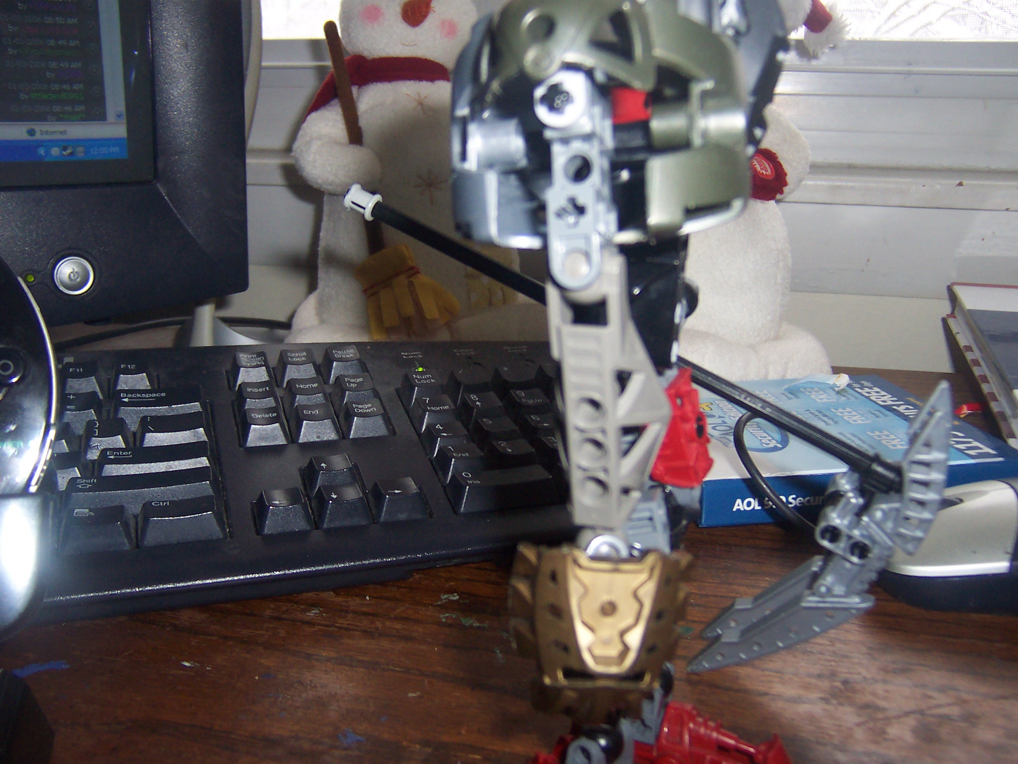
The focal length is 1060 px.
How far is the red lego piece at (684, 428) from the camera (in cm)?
24.1
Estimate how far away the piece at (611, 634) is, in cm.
23.0
